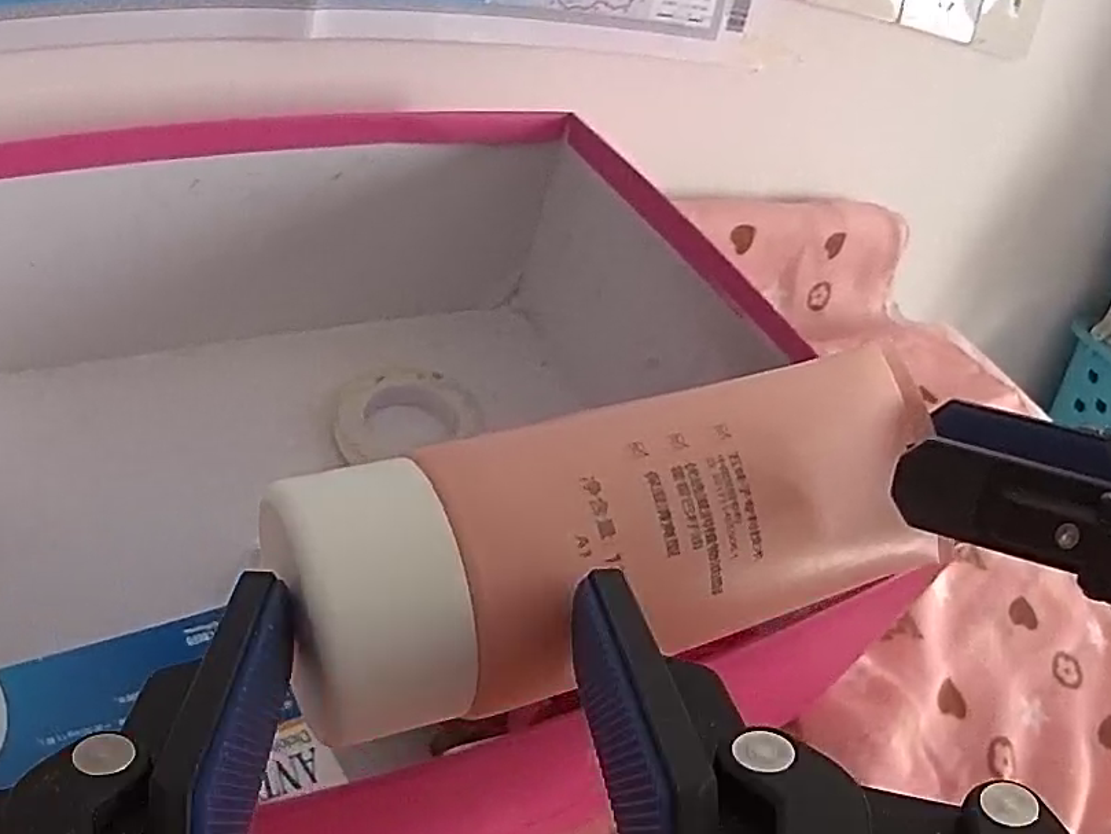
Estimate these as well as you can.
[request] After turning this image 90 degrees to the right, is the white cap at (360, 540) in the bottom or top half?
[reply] Top.
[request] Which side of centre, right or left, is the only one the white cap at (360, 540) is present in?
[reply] Left.
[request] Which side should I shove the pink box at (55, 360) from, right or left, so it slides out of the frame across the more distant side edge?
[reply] Left.
